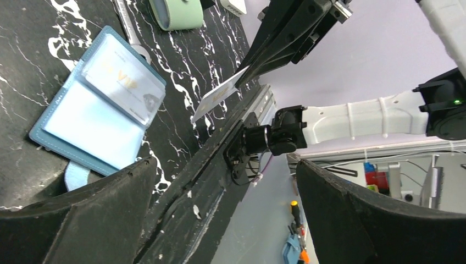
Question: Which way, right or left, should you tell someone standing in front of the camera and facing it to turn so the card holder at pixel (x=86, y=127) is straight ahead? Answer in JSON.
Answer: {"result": "right"}

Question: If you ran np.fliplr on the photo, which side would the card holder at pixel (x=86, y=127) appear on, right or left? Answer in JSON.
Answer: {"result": "right"}

